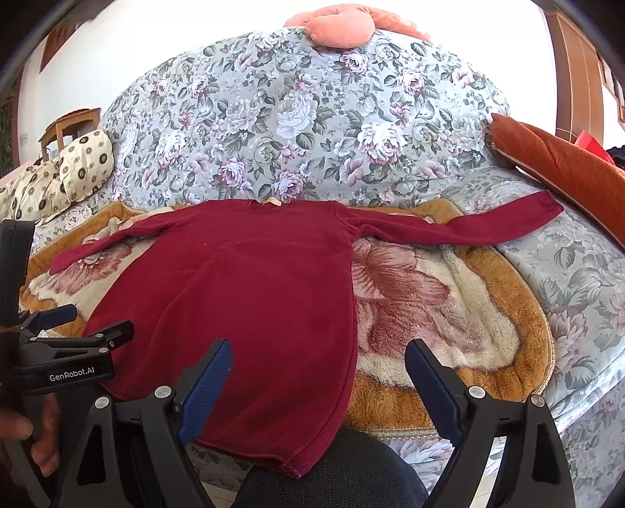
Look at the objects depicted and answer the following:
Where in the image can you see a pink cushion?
(340, 27)

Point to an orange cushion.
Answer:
[563, 164]

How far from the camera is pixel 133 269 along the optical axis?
0.983 ft

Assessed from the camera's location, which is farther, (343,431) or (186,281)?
(186,281)

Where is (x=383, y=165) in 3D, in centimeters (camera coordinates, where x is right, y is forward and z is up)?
(16.1, 50.9, 26.2)

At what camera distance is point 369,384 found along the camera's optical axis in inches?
7.26

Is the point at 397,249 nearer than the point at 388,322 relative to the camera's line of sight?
No

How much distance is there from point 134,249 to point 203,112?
0.440m

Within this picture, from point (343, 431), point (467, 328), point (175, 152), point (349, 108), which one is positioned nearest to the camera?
point (343, 431)

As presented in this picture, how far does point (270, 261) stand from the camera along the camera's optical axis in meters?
0.309

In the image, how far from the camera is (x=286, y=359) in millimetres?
193

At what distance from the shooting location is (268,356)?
19.7 cm

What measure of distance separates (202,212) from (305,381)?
461mm

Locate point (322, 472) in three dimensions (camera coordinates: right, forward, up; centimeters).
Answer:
(0.5, 11.3, -12.0)

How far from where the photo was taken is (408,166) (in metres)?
0.499

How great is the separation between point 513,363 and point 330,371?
0.190m

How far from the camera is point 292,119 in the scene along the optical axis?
1.678ft

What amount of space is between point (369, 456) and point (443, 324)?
6.07 inches

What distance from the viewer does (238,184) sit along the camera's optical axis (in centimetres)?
55.5
